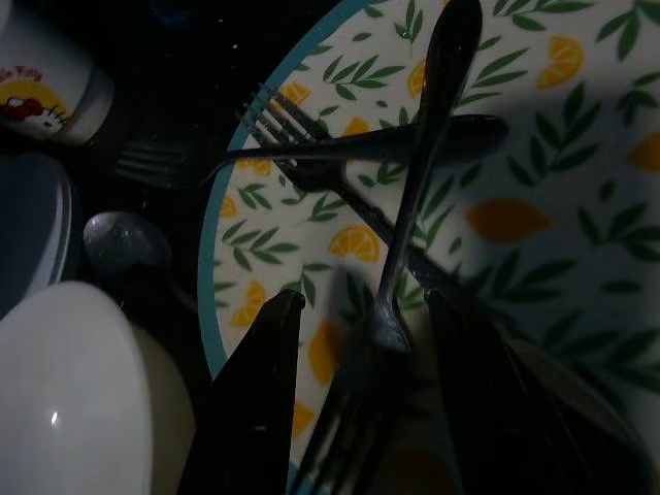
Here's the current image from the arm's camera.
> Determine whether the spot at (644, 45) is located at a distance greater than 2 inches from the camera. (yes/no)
yes
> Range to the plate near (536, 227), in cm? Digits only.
12.4
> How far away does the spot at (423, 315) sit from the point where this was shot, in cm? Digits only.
11.8
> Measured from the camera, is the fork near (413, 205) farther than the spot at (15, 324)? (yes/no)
no
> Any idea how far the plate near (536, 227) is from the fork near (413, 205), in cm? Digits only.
3.8
